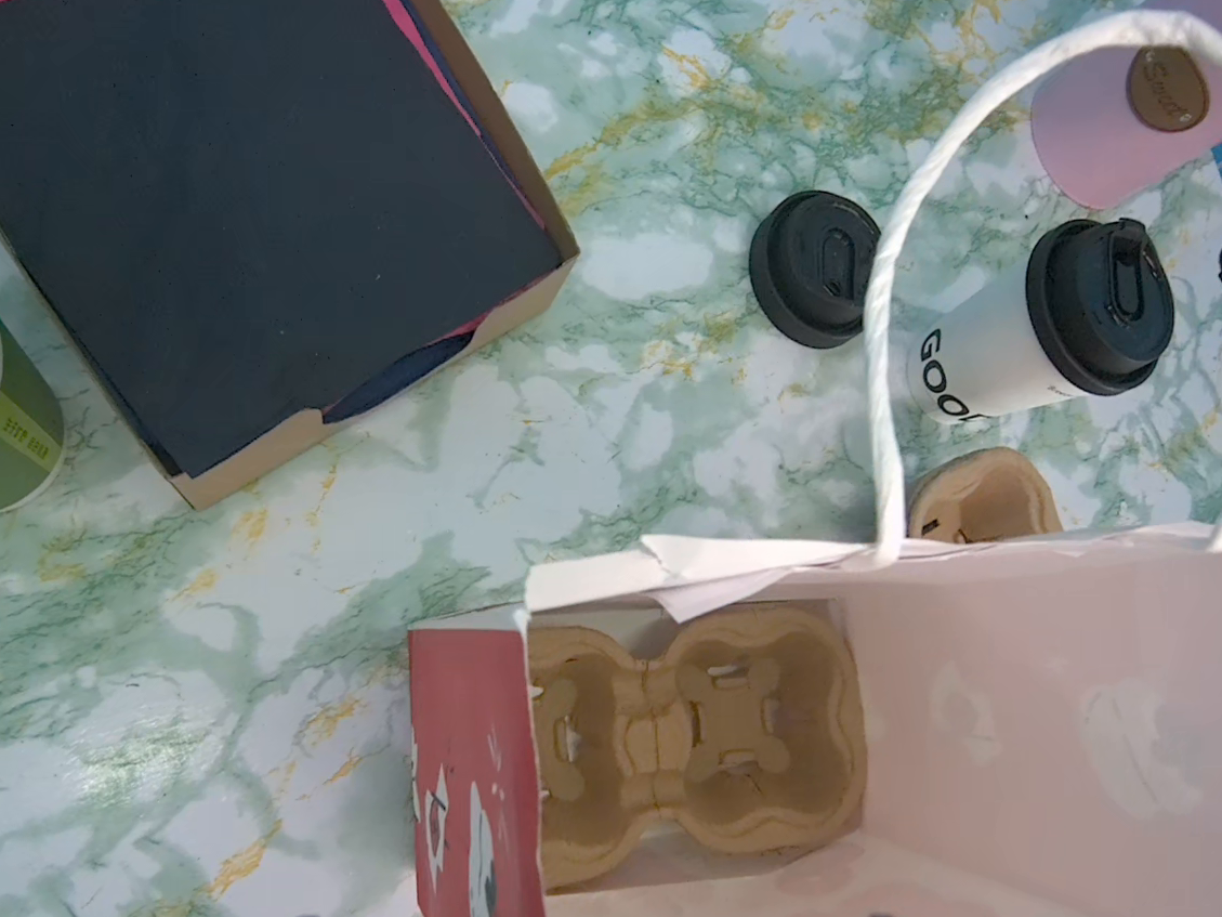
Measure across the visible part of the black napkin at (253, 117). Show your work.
Real size ≈ 19.4 cm
Edge pixels: (29, 274), (391, 21)
Size in pixels = √((391 - 29)² + (274 - 21)²) = 442 px
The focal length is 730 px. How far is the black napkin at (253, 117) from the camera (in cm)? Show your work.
Depth = focal length × real size / size in pixels = 730 × 19.4 / 442 = 32.0 cm
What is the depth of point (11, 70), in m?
0.291
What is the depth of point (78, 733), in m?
0.311
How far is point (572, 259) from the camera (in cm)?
35.4
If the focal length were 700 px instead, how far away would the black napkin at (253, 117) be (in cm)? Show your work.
Depth = focal length × real size / size in pixels = 700 × 19.4 / 442 = 30.7 cm
